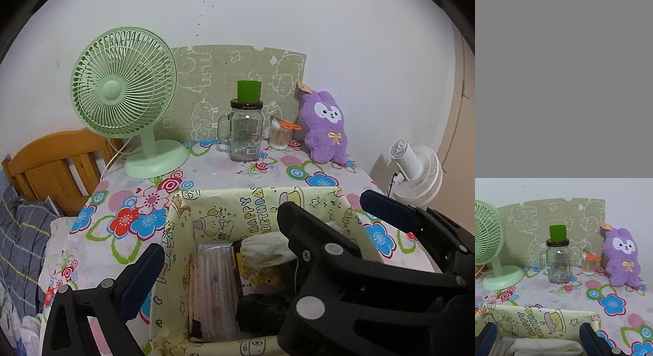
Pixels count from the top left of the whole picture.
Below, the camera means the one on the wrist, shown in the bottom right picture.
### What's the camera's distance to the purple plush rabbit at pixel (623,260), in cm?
~39.9 centimetres

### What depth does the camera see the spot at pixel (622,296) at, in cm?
~36.4 centimetres

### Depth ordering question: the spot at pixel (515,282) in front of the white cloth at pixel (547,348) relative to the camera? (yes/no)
no

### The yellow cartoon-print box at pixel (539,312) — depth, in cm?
~18.4 centimetres

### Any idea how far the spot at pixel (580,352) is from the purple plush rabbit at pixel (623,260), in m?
~0.343 metres

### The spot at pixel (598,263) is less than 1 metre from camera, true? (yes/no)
yes

